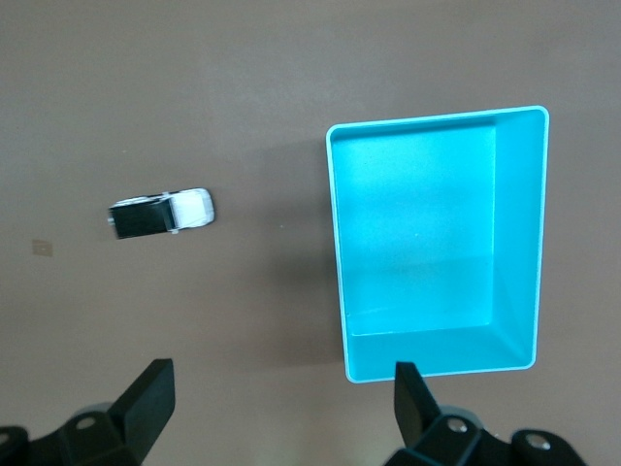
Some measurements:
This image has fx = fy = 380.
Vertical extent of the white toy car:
6.6 centimeters
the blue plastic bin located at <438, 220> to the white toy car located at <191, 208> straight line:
33.8 centimeters
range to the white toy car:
49.3 centimeters
